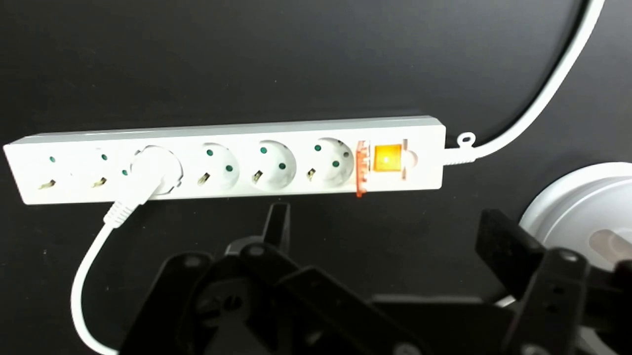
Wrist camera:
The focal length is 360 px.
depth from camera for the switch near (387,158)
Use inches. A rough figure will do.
About 10 inches from the camera.
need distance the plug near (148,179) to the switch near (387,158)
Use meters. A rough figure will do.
About 0.18 meters, straight-line.
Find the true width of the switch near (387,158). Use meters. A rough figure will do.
It's about 0.02 meters across.
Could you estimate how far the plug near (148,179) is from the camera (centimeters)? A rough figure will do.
Maybe 28 centimeters.
